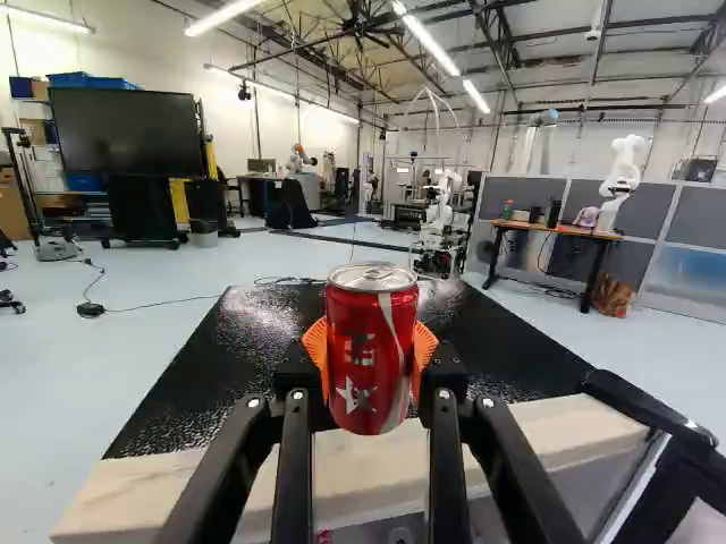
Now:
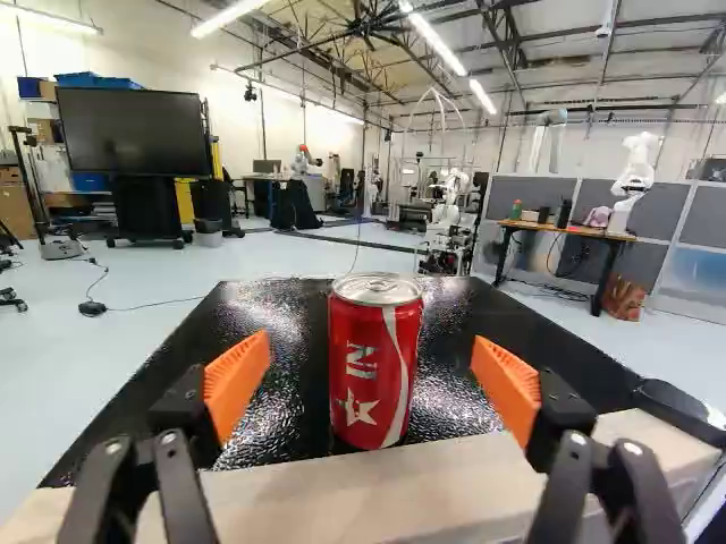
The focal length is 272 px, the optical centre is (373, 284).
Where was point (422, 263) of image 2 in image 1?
[416, 262]
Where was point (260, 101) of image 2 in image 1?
[254, 100]
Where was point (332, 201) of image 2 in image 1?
[327, 200]
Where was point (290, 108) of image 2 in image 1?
[285, 107]
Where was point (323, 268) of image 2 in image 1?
[321, 268]
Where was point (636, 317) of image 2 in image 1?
[623, 314]
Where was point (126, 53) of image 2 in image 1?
[119, 53]
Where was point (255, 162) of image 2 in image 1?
[250, 161]
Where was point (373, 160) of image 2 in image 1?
[368, 159]
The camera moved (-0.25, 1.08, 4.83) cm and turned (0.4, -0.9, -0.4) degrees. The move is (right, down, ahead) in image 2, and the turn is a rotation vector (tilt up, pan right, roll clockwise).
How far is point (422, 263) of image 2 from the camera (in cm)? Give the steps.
In image 1: (416, 262)
Lens distortion: small
Without the rotation = (416, 262) rotated by (-0.4, 0.9, 0.4) degrees = (421, 264)
Parallax in x = 421 - 422 = -1 px, too small to triangulate
Depth ≈ 311.8 cm
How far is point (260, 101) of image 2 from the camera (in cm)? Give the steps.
In image 1: (254, 100)
Lens distortion: small
Without the rotation = (254, 100) rotated by (-0.4, 0.9, 0.4) degrees = (261, 103)
Parallax in y = 103 - 101 = 2 px, too small to triangulate
Depth ≈ 612.5 cm
